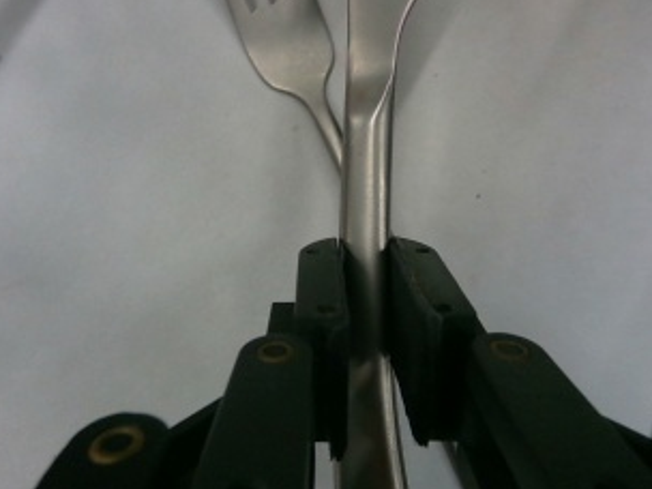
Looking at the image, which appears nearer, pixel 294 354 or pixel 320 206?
pixel 294 354

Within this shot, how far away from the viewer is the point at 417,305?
0.071m

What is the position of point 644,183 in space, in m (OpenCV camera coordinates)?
(0.093, -0.018, 0.135)

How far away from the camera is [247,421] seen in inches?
2.08

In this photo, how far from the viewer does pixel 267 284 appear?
0.418ft

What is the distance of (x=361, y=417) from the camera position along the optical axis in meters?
0.086

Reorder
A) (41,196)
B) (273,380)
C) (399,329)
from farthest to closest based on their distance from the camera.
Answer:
(41,196) > (399,329) > (273,380)

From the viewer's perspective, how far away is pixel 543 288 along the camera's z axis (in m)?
0.132

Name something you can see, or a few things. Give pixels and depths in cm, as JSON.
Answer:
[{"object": "fork", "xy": [284, 41], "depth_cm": 12.9}, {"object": "steel knife", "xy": [367, 181], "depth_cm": 9.1}]

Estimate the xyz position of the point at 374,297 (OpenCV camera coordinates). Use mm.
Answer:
(9, 10, 88)

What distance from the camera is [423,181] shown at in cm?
13.1

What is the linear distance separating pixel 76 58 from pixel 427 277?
113 millimetres

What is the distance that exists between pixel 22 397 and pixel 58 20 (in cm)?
10.2

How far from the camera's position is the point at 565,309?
0.132m

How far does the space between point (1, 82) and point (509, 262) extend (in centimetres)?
14.8

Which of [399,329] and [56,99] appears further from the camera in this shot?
[56,99]

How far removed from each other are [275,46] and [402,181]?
5.1cm

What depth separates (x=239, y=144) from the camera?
12.8cm
